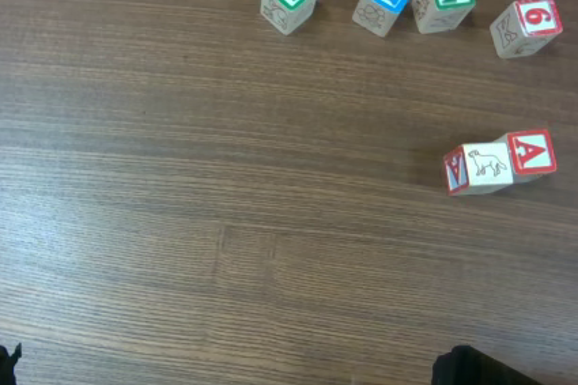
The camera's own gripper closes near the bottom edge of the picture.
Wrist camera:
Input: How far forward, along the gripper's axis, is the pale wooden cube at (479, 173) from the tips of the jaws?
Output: Roughly 20.1 centimeters.
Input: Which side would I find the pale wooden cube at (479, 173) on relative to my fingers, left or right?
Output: The answer is right.
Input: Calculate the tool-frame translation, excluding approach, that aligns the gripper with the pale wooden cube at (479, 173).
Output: It's 16.1 centimeters right and 3.1 centimeters down.
